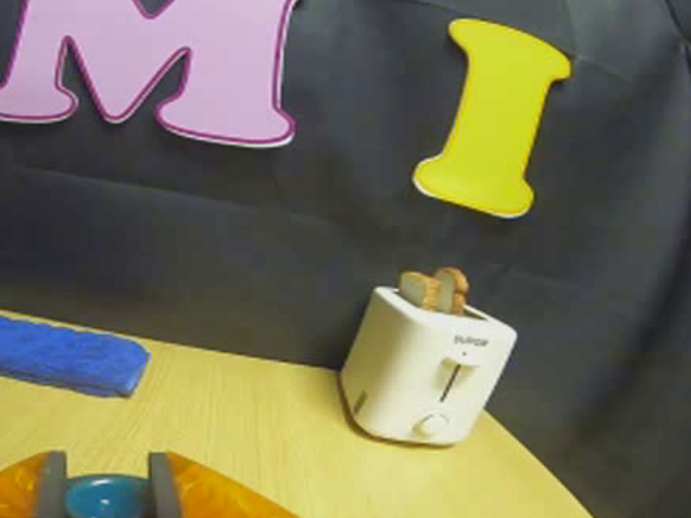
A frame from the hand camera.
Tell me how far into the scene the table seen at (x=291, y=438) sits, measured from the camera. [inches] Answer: Approx. 16.5 inches
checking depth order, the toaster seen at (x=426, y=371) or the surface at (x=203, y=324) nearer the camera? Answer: The toaster seen at (x=426, y=371)
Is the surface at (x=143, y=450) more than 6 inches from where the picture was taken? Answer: Yep
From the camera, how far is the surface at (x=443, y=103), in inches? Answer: Approx. 22.9 inches
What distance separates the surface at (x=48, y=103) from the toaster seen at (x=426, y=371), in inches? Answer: Approx. 20.8 inches
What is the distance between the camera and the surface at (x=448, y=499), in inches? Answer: Approx. 14.7 inches
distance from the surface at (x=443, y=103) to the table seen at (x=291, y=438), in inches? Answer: Approx. 18.9 inches
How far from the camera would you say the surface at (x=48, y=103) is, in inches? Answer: Approx. 17.8 inches
